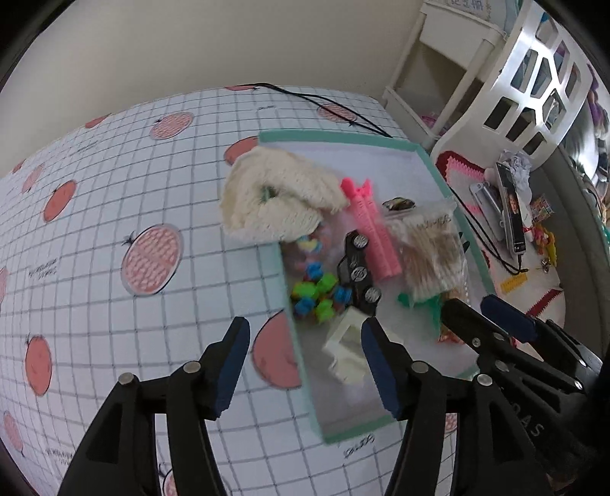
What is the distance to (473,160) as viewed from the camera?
1.032ft

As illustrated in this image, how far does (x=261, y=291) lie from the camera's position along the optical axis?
189 millimetres

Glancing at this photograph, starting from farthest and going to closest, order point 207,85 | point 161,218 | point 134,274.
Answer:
point 207,85
point 161,218
point 134,274

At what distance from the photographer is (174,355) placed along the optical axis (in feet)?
0.505

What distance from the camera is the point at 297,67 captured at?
369 mm

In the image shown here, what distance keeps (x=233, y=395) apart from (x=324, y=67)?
57.9 cm

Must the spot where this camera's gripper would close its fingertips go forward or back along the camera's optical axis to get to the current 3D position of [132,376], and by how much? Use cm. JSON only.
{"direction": "back", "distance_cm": 7.3}

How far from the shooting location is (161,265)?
0.180m

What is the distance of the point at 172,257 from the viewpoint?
185 mm

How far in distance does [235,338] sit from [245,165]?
150 millimetres

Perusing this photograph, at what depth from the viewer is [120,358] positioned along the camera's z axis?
0.461 feet

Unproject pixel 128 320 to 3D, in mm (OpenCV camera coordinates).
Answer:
(-150, 49, 155)

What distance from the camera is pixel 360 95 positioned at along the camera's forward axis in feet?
1.234

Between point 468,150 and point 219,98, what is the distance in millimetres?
423

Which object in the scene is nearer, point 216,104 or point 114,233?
point 114,233

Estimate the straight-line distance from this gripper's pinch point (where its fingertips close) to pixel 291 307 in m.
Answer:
0.036

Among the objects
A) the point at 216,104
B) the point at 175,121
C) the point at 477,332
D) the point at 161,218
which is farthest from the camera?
the point at 216,104

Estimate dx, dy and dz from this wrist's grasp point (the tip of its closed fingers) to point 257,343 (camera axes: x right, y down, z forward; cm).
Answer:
(-3.5, 2.7, 4.1)

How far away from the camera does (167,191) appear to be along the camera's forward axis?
0.211 m

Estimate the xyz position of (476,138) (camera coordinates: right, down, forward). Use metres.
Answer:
(0.278, -0.200, 0.259)

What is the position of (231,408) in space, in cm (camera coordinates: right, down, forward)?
(-5.5, 11.0, 14.7)

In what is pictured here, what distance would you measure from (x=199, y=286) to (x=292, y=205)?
0.100 metres

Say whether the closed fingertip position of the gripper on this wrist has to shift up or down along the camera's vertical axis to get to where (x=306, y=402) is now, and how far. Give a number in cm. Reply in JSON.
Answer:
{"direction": "down", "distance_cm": 7.2}

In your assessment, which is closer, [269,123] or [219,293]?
[219,293]

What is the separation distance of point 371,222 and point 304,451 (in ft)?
0.671

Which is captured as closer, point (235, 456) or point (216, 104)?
point (235, 456)

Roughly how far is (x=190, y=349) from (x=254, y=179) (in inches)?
5.77
